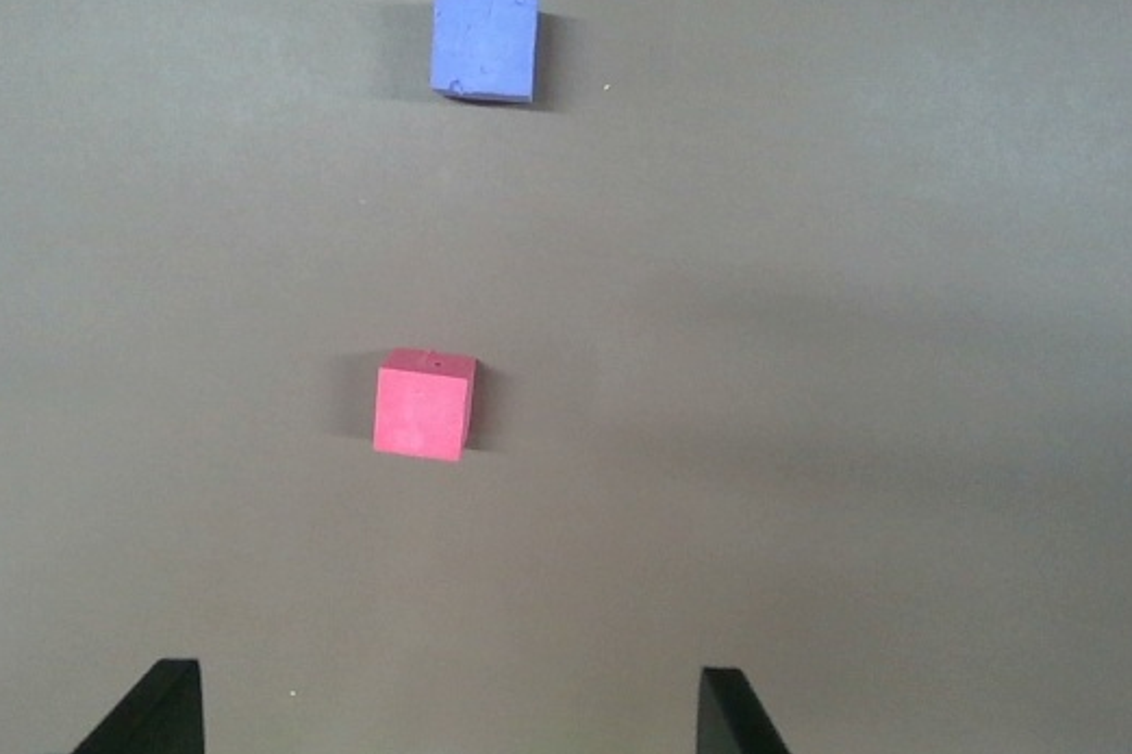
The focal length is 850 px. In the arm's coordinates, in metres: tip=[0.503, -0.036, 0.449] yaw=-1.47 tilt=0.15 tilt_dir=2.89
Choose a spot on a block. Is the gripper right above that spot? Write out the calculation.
Block: pixel (485, 27)
Where the gripper would land: (522, 340)
Offset right in the picture ~ -0.018 m
Offset up in the picture ~ 0.200 m
Picture right, in the arm's axes = (cos(yaw), sin(yaw)) = (cos(-1.47), sin(-1.47)) = (0.101, -0.995)
Picture up, in the arm's axes = (-sin(yaw), cos(yaw)) = (0.995, 0.101)
Move = offset right * picture right + offset up * picture up = -0.018 * (0.101, -0.995) + 0.200 * (0.995, 0.101) = (0.197, 0.038) m
Target = tip + move = (0.503, -0.036) + (0.197, 0.038) = (0.700, 0.002) m
Length of the move = sqrt(0.197**2 + 0.038**2) = 0.201 m
Lined up (within 0.02 m)? 0.201 >= 0.02, so no
